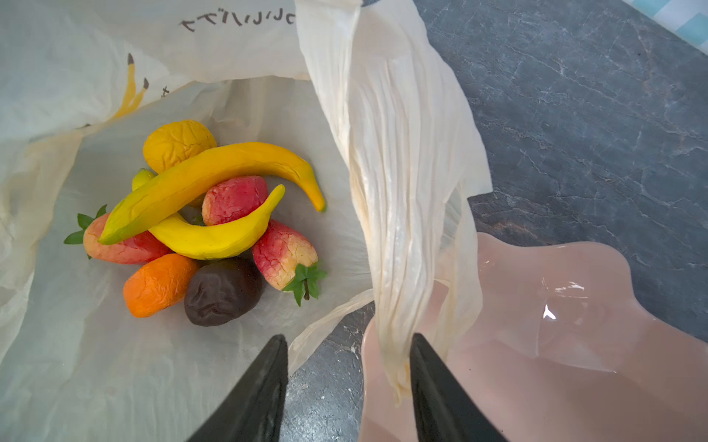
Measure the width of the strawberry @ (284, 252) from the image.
6.5 cm
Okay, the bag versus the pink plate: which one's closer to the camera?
the pink plate
